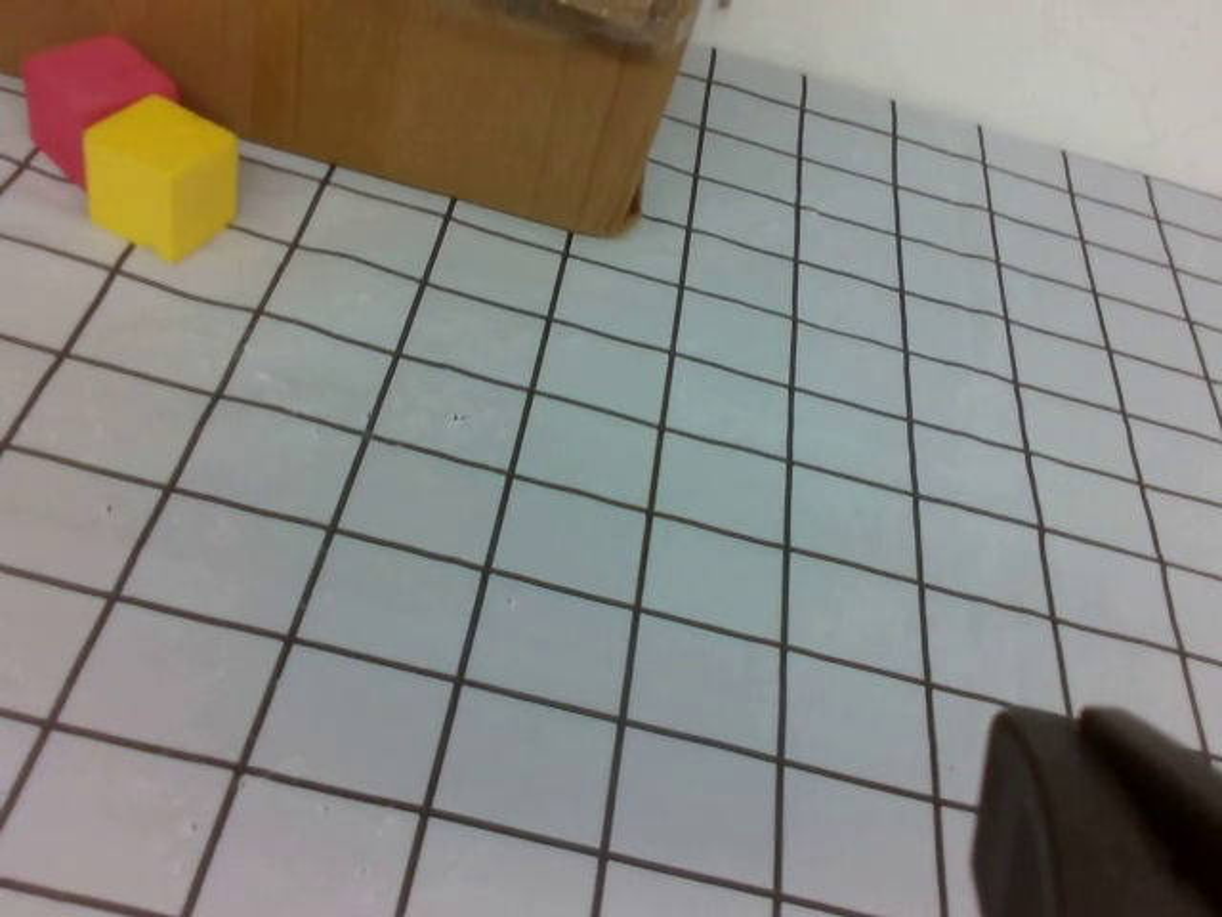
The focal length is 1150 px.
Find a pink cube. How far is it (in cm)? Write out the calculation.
Position in the image: (79, 85)
Edge pixels: (35, 139), (134, 50)
Apparent span = √((134 − 35)² + (139 − 50)²) = 133 px
True span ≈ 4.5 cm
Depth = focal length × true span / apparent span = 1150 × 4.5 / 133 = 38.9 cm
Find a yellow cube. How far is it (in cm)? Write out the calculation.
Position in the image: (159, 163)
Edge pixels: (84, 138), (236, 214)
Apparent span = √((236 − 84)² + (214 − 138)²) = 170 px
True span ≈ 5.4 cm
Depth = focal length × true span / apparent span = 1150 × 5.4 / 170 = 36.5 cm
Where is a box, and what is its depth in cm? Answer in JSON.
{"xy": [524, 119], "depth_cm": 41.7}
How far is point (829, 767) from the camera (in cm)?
33.8
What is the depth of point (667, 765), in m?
0.324
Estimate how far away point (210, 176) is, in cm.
38.3
